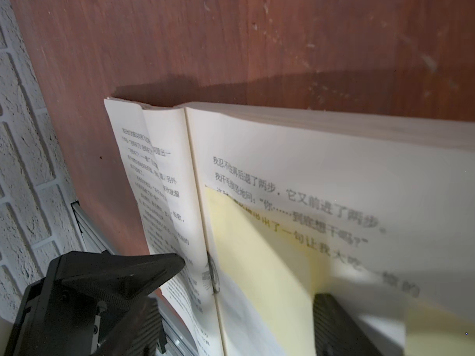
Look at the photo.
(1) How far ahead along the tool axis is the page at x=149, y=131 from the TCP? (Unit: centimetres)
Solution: 9 cm
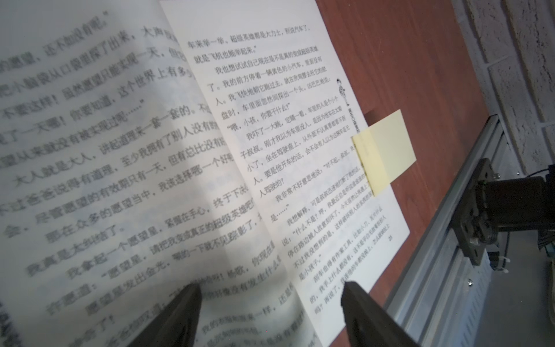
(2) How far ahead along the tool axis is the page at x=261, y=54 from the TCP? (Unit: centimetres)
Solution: 9 cm
